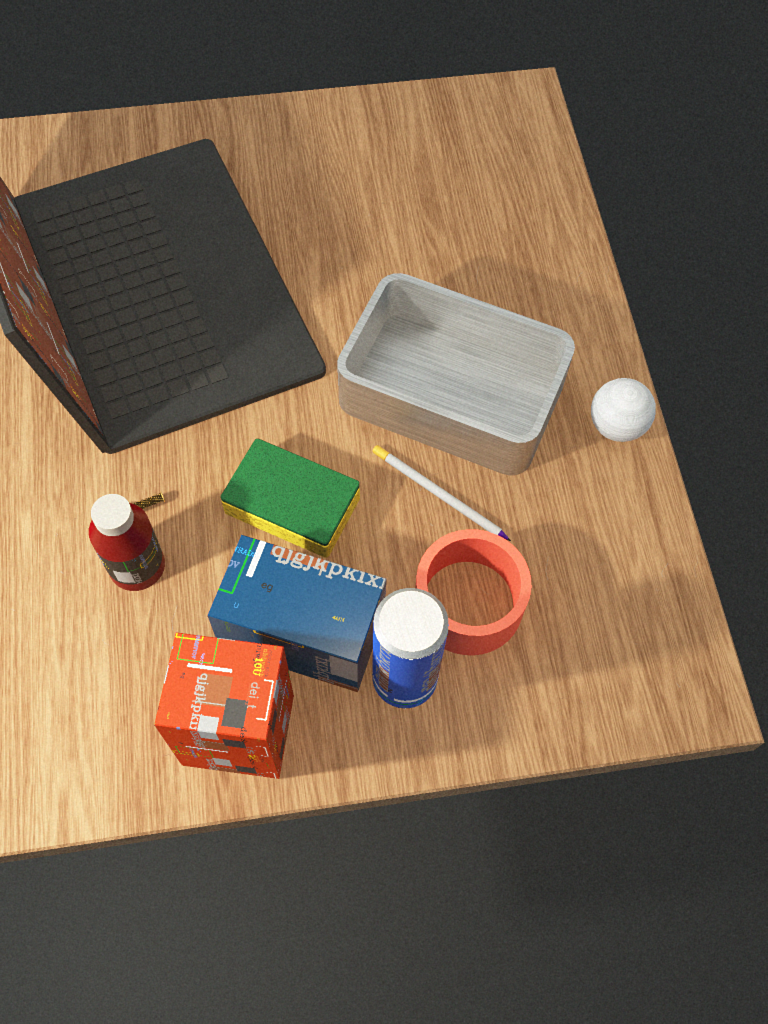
the spot at pixel (x=754, y=675) camera range (centimeters): 179.1
distance from camera to the box at (x=226, y=705) (centimeters): 72.1
the box at (x=226, y=705) / the ball at (x=623, y=410) distance (centimeters): 43.2
the sponge at (x=291, y=497) camera depth (centimeters): 89.5
